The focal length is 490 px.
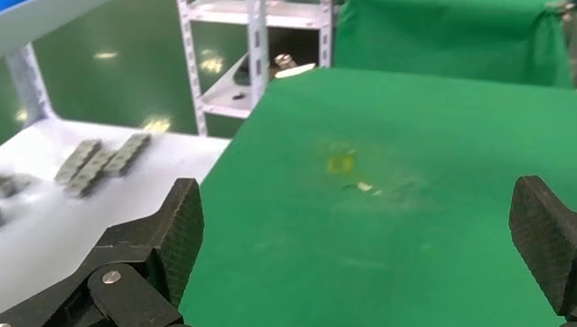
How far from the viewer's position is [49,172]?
0.823 metres

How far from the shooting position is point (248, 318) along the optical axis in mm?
439

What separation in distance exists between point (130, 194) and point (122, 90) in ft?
6.847

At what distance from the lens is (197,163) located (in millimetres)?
835

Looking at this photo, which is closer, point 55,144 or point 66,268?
point 66,268

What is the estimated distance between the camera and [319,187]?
1.934 feet

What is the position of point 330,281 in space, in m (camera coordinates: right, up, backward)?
(0.041, -0.114, -0.471)

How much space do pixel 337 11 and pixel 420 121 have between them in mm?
692

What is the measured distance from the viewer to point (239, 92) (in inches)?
68.69

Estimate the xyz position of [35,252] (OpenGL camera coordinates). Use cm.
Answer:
(-33.5, -11.8, -67.2)

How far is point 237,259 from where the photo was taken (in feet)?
1.635

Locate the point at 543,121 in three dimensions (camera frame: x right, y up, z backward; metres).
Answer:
(0.379, 0.061, -0.697)

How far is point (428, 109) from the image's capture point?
73.2 cm

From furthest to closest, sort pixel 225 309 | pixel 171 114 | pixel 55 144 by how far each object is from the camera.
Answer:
1. pixel 171 114
2. pixel 55 144
3. pixel 225 309

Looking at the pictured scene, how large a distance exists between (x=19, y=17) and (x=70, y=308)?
267 millimetres

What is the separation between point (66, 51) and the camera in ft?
10.300

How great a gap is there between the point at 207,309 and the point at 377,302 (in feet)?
0.511

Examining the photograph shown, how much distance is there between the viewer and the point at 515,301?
443 mm

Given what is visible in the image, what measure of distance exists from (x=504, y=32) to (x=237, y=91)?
36.10 inches

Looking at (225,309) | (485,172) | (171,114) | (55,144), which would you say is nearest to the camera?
(225,309)

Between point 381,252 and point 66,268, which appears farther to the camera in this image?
point 66,268

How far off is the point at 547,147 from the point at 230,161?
42.8cm

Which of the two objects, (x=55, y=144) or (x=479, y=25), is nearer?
(x=55, y=144)
